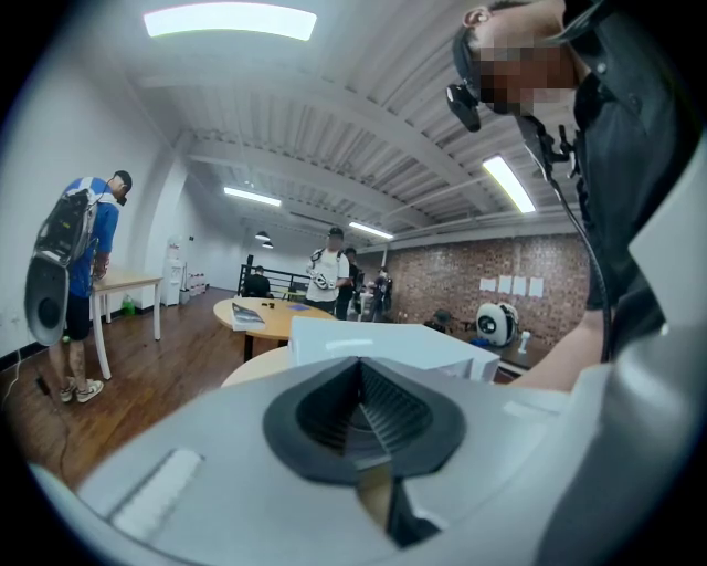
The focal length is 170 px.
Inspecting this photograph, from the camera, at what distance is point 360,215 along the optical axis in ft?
14.541

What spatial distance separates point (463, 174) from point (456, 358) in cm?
258.9

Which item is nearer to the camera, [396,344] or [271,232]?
[396,344]

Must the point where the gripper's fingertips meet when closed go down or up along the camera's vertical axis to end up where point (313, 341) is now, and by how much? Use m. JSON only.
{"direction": "down", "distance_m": 0.062}

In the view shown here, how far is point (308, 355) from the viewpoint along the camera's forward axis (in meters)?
0.230

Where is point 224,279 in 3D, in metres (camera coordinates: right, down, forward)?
(-3.885, 0.060, 4.221)

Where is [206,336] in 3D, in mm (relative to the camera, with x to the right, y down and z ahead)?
(-1996, 796, 1717)

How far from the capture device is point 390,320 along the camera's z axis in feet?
15.631

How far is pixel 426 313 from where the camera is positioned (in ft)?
12.054

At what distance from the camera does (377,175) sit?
2556 millimetres

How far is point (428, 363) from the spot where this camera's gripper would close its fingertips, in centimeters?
21.4

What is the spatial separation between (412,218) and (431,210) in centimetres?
46.9

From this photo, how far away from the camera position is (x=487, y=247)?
8.631 ft

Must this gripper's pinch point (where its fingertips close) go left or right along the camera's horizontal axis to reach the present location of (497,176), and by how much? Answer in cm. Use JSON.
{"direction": "right", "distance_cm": 134.5}

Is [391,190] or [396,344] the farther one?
[391,190]

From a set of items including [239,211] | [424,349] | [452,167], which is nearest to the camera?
[424,349]

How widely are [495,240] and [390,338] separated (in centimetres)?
337.4

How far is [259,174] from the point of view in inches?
110.18

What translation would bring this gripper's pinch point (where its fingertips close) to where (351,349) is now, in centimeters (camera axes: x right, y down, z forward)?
(-1.4, 7.5, 16.9)

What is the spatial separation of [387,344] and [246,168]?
3204 mm

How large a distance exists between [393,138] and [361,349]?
1963 millimetres

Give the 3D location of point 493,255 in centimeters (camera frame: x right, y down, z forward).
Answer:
(250.2, -38.6, 251.7)

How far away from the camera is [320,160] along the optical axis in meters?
2.355

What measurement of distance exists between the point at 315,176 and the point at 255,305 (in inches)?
90.73

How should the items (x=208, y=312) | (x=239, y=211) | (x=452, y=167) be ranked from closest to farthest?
1. (x=452, y=167)
2. (x=208, y=312)
3. (x=239, y=211)

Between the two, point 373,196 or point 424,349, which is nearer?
point 424,349

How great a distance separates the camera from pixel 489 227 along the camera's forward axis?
102.43 inches
